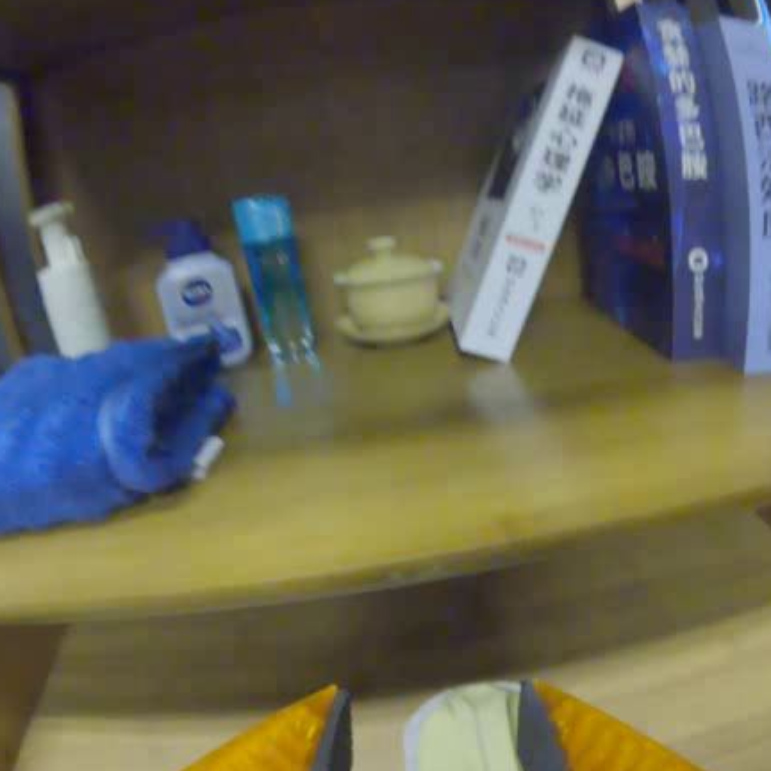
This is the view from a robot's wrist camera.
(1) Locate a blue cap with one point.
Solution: 181,240
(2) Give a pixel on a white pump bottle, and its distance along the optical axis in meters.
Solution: 68,281, 0.35 metres
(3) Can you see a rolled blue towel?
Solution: Yes.
